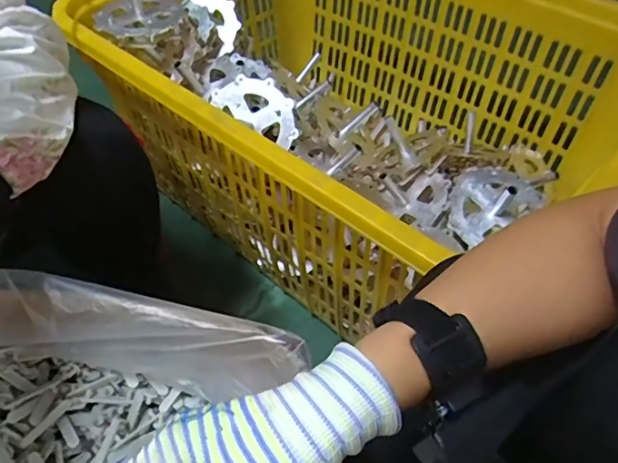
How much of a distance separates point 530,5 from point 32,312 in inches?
29.69

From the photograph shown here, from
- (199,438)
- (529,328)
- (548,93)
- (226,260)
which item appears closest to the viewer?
(199,438)

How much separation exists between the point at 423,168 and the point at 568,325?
1.488ft

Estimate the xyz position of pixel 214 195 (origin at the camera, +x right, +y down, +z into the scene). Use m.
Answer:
(-0.150, -0.058, 0.803)

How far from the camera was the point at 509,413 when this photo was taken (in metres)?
0.295

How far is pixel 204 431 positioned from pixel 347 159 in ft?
1.645

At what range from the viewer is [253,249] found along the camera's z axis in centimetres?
85.0

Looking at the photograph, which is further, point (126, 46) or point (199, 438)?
point (126, 46)

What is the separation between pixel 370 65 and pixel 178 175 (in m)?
0.453

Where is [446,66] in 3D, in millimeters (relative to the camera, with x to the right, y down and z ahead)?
(243, -293, 903)

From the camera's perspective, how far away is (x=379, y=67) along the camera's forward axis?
1.011 metres

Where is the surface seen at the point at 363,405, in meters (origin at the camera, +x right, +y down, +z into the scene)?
(0.027, 0.086, 0.258)

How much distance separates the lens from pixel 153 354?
1.639 feet

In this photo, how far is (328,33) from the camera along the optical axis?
104.3cm

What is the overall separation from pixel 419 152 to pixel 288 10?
49.3 cm

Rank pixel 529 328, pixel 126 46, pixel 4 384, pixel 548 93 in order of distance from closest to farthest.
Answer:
pixel 529 328
pixel 4 384
pixel 126 46
pixel 548 93

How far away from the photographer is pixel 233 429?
246mm

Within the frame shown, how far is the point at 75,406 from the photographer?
0.522 meters

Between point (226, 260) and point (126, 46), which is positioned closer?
point (126, 46)

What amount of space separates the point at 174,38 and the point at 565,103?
0.609m

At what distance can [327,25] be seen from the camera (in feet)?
3.406

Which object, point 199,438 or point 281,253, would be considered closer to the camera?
point 199,438

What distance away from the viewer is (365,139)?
0.791 metres
